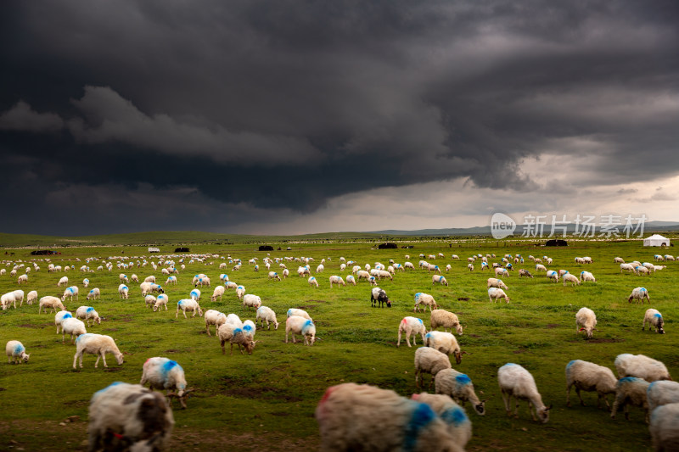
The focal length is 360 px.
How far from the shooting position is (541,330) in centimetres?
2166

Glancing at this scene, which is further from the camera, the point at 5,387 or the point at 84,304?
the point at 84,304

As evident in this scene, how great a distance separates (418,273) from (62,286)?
44.7 metres

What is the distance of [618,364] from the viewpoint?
42.5 ft

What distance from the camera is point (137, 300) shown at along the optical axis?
33.8 meters

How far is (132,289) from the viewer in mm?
40844

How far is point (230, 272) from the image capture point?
5638 centimetres

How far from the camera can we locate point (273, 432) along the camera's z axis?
9.91m

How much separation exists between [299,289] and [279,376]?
76.9ft

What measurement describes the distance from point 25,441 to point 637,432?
629 inches

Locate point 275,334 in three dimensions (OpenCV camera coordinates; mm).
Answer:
(-3804, 6450, 21625)

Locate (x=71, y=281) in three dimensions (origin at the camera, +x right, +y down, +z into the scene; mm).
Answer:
(-34989, 7319, 47594)

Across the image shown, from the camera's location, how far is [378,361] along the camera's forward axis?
16094mm

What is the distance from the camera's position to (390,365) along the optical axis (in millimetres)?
15602

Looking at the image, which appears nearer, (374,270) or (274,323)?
(274,323)

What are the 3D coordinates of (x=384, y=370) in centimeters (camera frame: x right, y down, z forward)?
(184, 596, 1504)

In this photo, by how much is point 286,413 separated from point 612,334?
19126 mm

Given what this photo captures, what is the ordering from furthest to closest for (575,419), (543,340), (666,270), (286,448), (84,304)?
(666,270) → (84,304) → (543,340) → (575,419) → (286,448)

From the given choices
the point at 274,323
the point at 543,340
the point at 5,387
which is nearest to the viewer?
the point at 5,387

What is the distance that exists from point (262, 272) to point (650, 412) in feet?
163

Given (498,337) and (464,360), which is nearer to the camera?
(464,360)

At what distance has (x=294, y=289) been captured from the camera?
37938 mm

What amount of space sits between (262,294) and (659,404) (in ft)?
98.0
